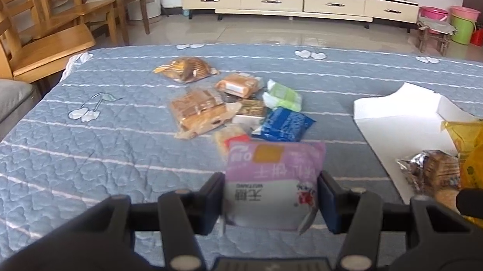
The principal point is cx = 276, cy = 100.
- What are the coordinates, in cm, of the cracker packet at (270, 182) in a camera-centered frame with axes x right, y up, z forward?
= (-0.1, -3.1, 12.2)
